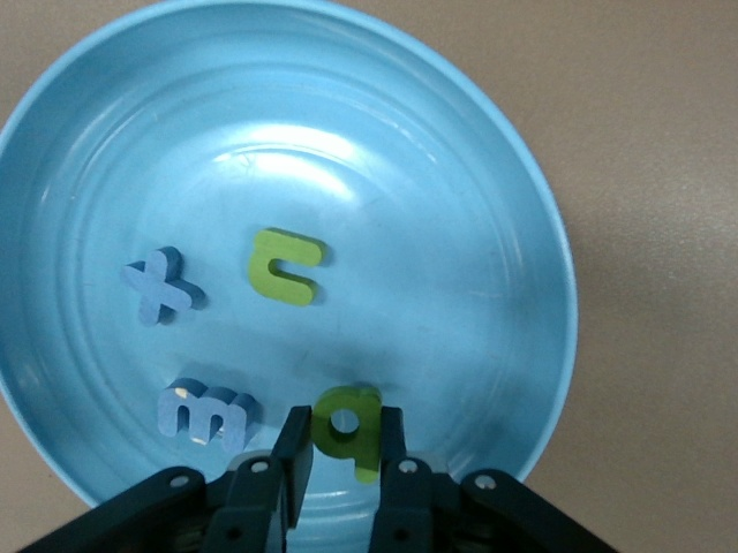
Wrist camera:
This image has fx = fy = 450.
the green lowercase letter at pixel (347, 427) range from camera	16.0 cm
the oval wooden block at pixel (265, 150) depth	no oval wooden block in view
